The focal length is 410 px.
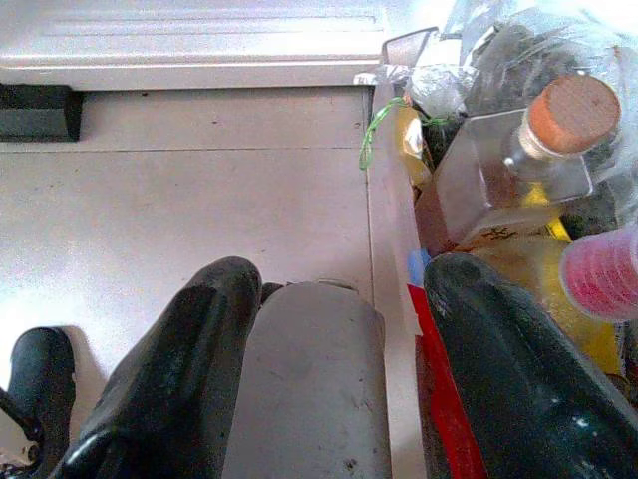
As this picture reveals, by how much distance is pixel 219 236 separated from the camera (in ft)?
1.899

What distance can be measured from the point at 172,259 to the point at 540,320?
1.838 feet

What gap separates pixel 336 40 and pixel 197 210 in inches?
12.19

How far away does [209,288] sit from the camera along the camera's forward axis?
0.078 metres

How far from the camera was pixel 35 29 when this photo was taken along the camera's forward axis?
1.769 ft

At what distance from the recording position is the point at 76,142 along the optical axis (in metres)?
0.596

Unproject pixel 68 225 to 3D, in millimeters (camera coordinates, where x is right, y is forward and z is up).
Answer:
(-362, 583, 14)

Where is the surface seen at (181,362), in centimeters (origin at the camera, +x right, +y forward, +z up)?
(-2.1, 6.1, -1.9)

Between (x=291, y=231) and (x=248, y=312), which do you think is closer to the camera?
(x=248, y=312)

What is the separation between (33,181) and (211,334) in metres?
0.669

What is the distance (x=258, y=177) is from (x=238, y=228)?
8.1cm

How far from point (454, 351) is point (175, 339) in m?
0.055

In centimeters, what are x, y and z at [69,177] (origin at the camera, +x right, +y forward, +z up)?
(-36.7, 59.4, 8.4)

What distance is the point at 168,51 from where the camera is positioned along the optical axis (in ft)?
1.871

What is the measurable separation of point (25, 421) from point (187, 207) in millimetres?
321

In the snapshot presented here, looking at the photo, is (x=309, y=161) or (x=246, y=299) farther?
(x=309, y=161)

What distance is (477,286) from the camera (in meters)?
0.078

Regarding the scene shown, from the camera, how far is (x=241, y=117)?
1.976ft

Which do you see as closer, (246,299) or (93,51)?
(246,299)

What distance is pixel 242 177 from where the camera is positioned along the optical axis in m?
0.597

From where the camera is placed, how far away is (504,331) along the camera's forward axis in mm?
67
